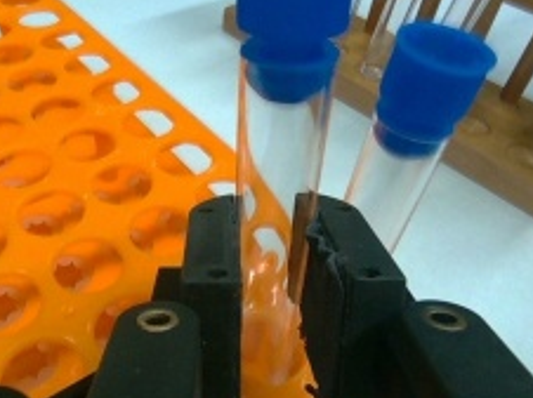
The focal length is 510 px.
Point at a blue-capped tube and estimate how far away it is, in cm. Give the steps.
Location: (442, 62)
Edge pixels: (360, 207), (456, 29)
Size in the image = sqrt((456 - 360)**2 + (207 - 29)**2) = 202 px
True size ~ 3.3 cm
Depth = focal length * true size / size in the image = 510 * 3.3 / 202 = 8.3 cm
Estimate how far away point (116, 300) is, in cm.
12.7
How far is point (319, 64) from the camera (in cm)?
6.2
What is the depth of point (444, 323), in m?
0.072
